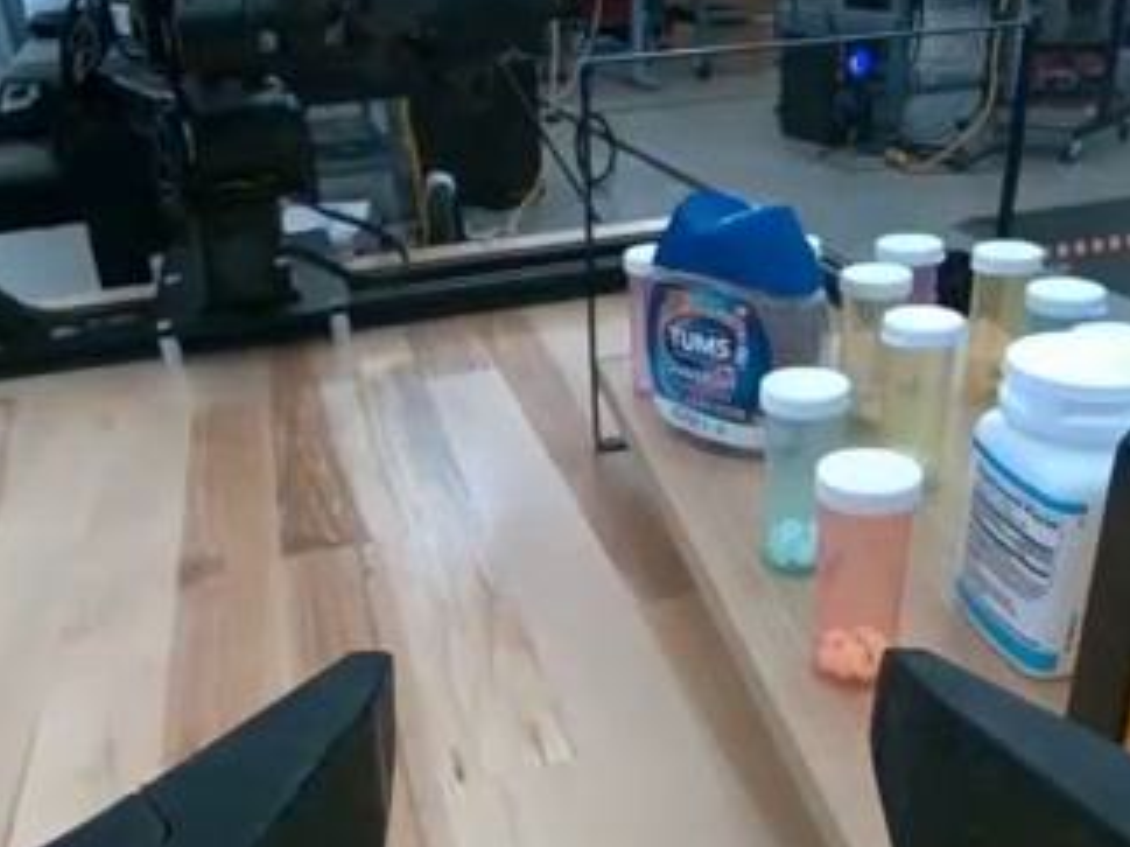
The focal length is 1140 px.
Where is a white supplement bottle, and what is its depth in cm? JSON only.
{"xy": [1086, 383], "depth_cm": 27.3}
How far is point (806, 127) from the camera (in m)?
4.469
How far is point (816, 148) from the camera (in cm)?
433.5
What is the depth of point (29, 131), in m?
1.015
